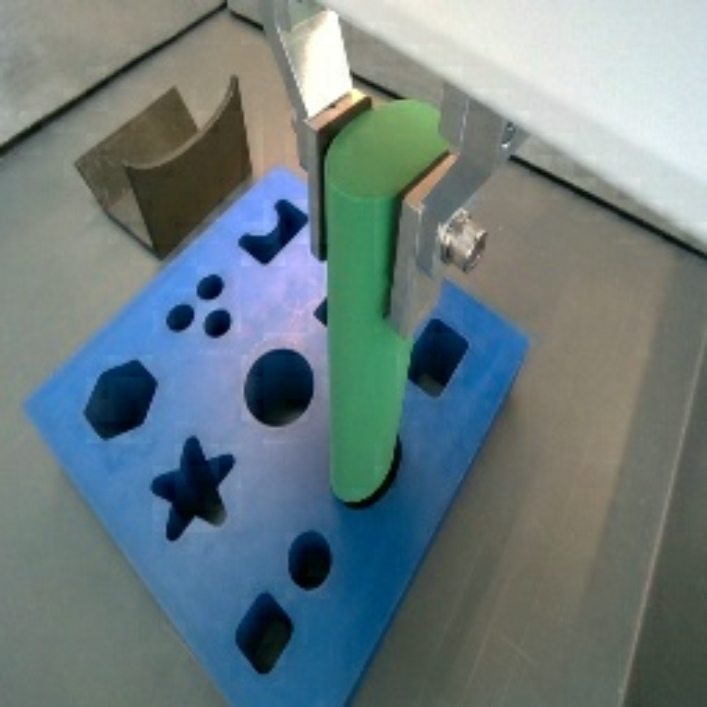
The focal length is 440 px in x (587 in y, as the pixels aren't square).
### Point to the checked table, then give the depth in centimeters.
I'd need a view that shows the checked table, and this one doesn't.

### Which is the far one, the bright green oval rod at [367, 309] or pixel [26, 472]?
Farther: pixel [26, 472]

### distance camera the star
Roughly is fine.
Its depth is about 26 centimeters.

### Need the farther of pixel [103, 170] and the blue block at [164, 420] from the camera.
Farther: pixel [103, 170]

